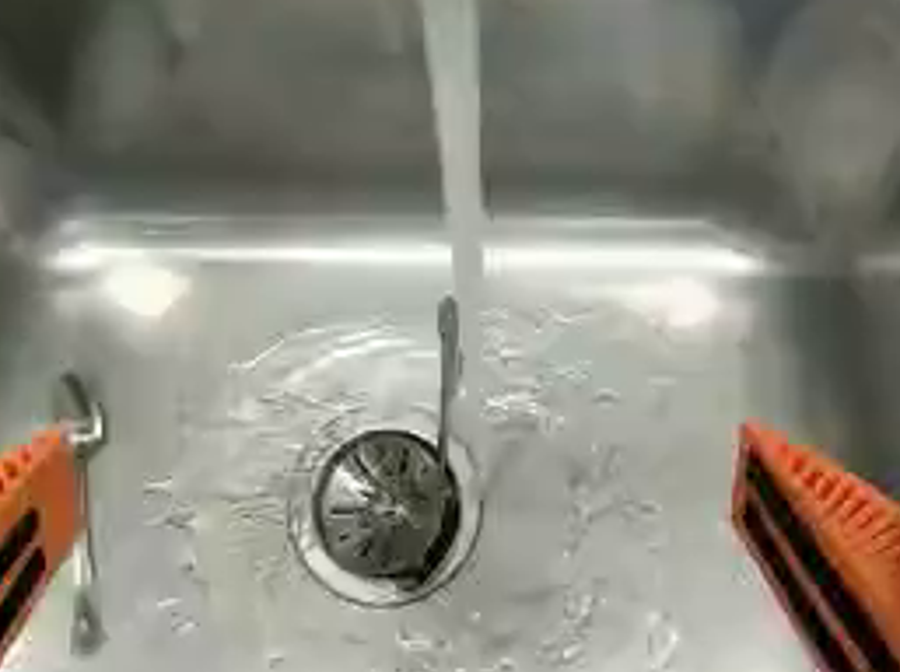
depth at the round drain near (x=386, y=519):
49 cm
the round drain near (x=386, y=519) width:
10 cm
